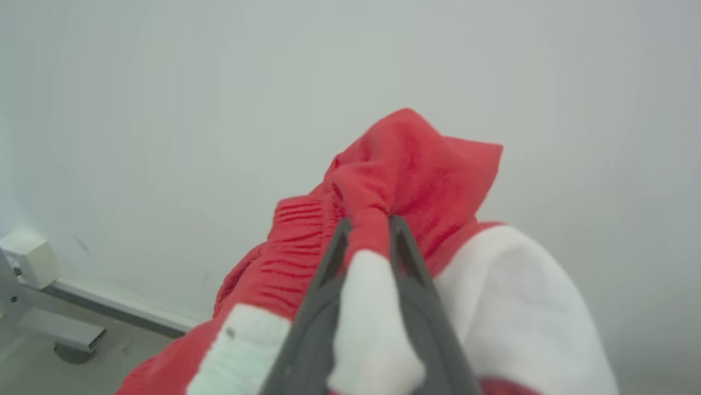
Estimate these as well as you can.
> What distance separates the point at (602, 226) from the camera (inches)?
15.1
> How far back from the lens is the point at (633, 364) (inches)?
17.1
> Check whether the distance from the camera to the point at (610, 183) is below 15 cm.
No
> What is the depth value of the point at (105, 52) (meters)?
0.491
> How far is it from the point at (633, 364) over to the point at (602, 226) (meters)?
0.197
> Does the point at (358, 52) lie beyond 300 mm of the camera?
Yes
